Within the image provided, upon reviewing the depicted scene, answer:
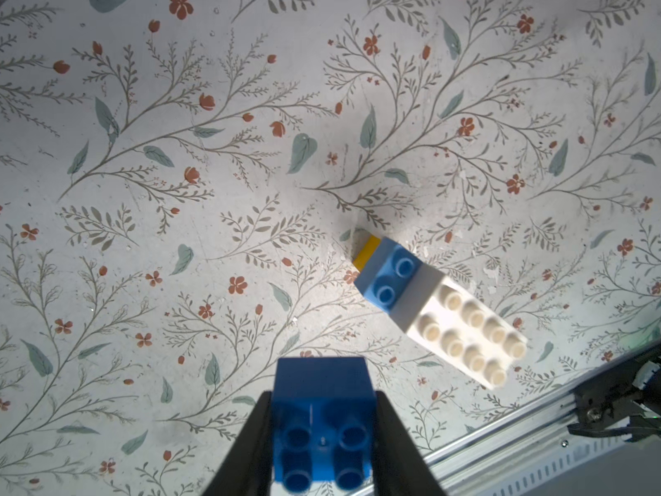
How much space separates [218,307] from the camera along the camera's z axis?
24.6 cm

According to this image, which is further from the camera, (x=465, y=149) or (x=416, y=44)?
(x=465, y=149)

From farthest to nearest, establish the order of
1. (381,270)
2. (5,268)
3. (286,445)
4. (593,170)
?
(593,170) > (5,268) > (381,270) > (286,445)

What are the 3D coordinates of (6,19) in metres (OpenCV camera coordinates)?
(-0.216, -0.143, 0.175)

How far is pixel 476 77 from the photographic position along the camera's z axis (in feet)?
0.810

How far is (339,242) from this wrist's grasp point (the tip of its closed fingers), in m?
0.170

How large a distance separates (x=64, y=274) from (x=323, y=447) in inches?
10.04

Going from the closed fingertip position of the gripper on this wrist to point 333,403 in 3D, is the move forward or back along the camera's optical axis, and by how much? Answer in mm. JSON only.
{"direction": "back", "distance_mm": 17}

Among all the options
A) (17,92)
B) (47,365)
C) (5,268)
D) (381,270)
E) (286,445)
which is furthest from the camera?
(47,365)

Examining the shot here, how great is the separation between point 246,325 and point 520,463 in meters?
0.388

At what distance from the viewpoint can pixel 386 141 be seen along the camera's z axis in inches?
9.59

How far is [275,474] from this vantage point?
79mm

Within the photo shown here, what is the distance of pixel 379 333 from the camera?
0.932 feet

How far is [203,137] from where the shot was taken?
0.214 m

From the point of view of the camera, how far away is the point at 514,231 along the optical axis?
289 millimetres

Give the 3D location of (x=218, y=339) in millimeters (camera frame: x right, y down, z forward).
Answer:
(-104, 79, 252)

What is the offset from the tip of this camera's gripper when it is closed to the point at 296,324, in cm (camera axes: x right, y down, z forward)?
(-3.0, 1.8, 16.9)

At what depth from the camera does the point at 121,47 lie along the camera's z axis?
19.1 centimetres

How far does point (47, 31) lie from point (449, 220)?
1.117ft

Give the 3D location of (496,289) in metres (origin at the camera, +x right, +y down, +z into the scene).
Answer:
(0.175, 0.041, 0.300)

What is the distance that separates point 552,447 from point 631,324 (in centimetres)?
17.3

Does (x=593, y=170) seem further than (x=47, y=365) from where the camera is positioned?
Yes

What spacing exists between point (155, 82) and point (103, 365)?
22.6 centimetres

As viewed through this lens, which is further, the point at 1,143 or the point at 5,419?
the point at 5,419

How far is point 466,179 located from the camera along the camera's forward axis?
0.266 metres

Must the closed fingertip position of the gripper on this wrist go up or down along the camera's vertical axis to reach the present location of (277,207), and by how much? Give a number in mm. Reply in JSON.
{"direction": "up", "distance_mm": 83}

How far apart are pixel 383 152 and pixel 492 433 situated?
13.49 inches
